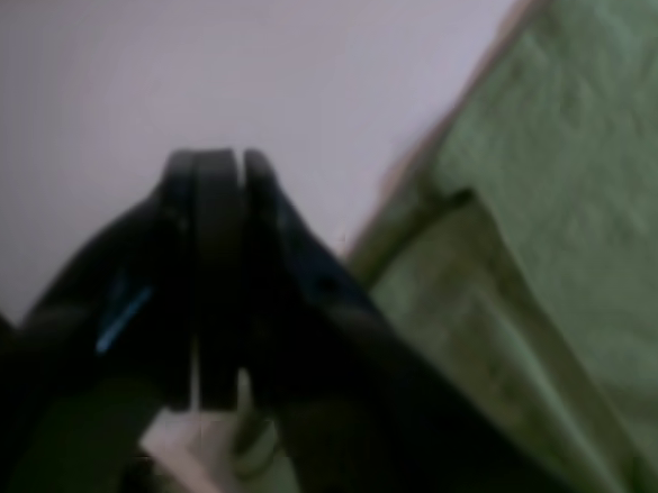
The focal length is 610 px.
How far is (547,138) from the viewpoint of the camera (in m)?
0.281

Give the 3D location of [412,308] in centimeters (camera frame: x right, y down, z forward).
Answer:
(2.9, 2.2, 23.6)

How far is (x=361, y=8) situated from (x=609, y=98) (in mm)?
120

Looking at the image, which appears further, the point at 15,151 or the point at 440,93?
the point at 440,93

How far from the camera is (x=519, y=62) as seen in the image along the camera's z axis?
0.931 ft

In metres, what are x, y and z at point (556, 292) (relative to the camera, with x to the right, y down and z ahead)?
(0.088, 0.018, 0.265)

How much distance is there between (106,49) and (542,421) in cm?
21.3

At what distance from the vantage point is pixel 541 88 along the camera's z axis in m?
0.286

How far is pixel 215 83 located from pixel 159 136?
3.2 cm

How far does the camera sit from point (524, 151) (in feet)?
0.902

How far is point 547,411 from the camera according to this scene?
0.809 ft

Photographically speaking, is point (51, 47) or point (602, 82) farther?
point (602, 82)

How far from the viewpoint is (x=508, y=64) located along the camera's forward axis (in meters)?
0.281

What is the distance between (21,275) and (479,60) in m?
0.211

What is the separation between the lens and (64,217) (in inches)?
7.91

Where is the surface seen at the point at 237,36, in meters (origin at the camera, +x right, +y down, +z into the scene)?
(-0.037, -0.084, 0.238)

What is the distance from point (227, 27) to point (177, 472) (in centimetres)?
16.6

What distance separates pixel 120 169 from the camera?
21.1 centimetres

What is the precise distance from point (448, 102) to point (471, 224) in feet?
0.176

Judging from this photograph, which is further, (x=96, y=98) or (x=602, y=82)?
(x=602, y=82)

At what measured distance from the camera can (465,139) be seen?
26.6cm
